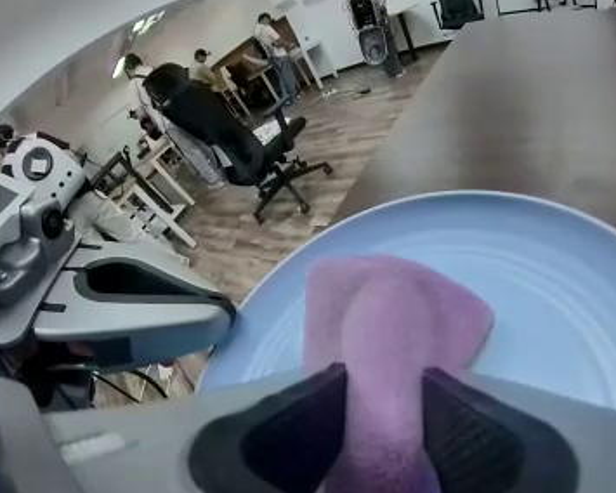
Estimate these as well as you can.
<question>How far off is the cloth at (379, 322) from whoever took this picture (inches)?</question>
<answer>About 4.0 inches.</answer>
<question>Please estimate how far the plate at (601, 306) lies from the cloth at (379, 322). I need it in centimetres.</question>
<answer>About 10.6 centimetres.</answer>
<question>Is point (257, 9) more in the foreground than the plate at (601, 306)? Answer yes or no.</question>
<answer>No.</answer>
